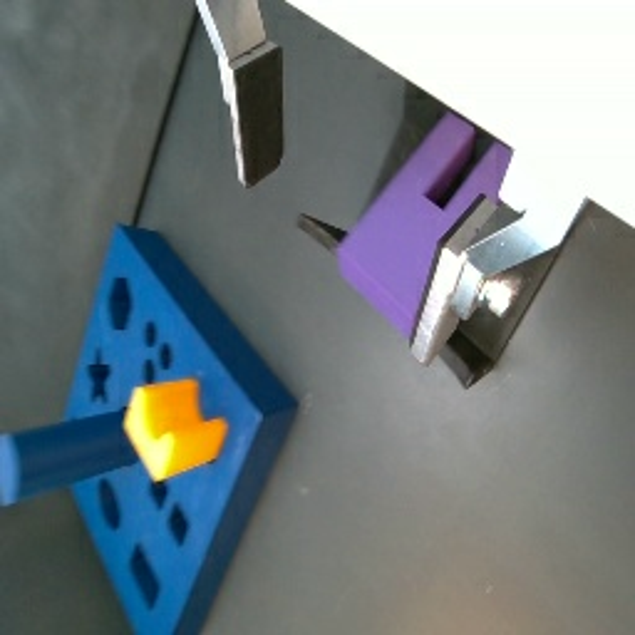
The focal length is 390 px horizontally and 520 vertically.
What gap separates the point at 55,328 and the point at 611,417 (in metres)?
0.540

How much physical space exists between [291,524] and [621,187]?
313 mm

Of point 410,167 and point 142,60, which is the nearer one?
point 410,167

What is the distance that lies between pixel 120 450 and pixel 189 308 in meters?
0.115

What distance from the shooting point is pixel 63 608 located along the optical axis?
0.429 m

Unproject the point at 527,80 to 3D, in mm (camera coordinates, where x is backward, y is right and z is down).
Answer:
(-64, 36, -30)

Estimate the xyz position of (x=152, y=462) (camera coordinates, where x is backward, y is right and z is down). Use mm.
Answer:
(-273, -111, 75)

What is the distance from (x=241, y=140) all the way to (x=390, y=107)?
171 mm

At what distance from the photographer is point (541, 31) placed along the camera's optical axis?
0.060m

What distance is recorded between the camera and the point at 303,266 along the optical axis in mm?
324

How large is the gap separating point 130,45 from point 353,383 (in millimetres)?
334

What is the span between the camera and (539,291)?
23.1 centimetres

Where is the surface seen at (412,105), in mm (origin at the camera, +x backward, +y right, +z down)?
(-258, 69, -108)

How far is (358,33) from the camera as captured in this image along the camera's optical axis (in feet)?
0.278

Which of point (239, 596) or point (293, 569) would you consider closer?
point (293, 569)

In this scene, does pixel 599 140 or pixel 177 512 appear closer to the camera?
pixel 599 140

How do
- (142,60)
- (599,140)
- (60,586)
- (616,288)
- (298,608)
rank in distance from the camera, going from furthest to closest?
1. (60,586)
2. (142,60)
3. (298,608)
4. (616,288)
5. (599,140)

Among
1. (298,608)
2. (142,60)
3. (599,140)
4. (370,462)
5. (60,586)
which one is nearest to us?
(599,140)

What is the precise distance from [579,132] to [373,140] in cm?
24.1

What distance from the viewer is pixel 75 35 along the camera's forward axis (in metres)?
0.374

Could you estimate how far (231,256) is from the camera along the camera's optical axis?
0.367m

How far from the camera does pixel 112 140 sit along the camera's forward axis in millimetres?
411

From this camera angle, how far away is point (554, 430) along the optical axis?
0.745ft
